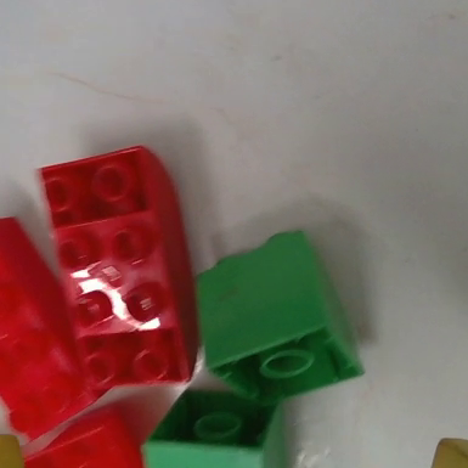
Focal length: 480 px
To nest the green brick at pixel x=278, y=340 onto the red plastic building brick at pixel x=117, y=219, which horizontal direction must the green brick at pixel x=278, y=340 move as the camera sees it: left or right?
left

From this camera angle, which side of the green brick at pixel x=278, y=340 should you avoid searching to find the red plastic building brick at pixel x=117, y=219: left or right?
right

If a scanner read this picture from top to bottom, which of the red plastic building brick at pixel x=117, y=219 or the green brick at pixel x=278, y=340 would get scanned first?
the red plastic building brick

